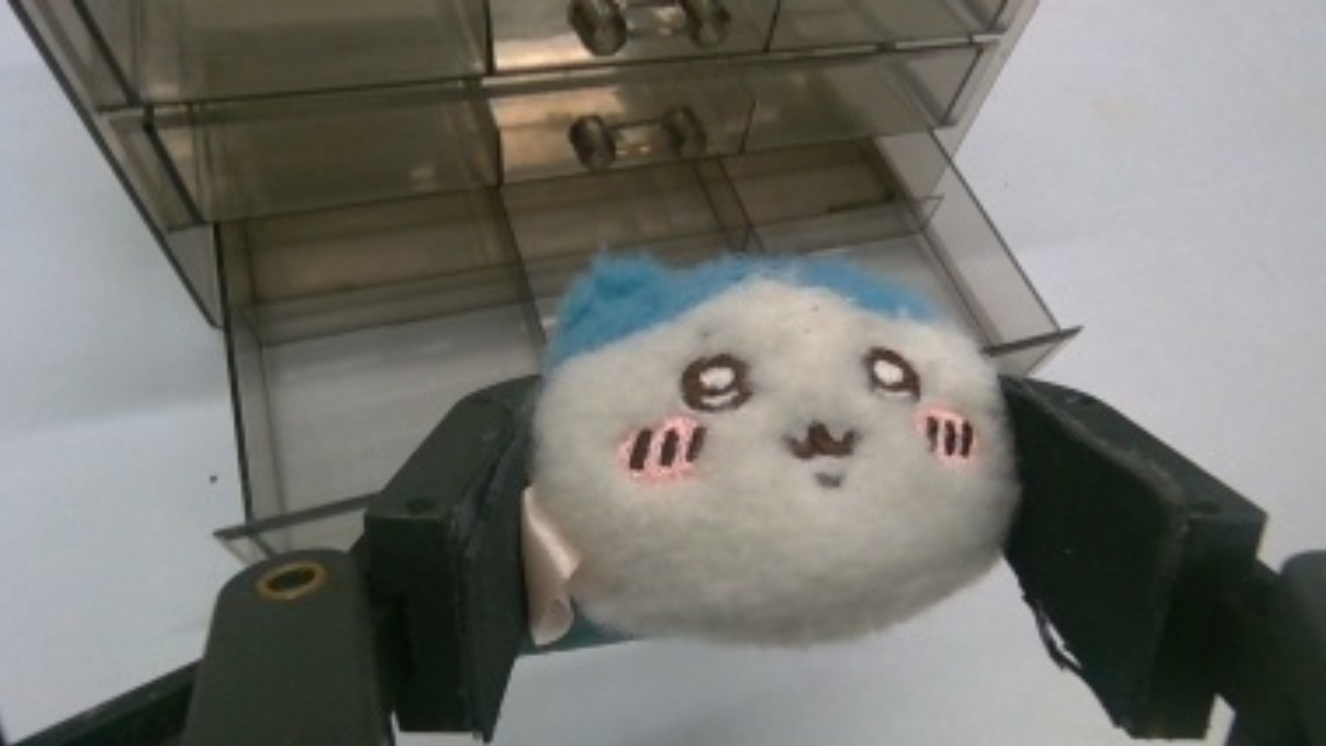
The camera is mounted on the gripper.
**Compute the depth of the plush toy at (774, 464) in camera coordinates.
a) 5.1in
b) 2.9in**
b

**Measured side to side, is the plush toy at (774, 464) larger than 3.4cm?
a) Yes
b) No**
a

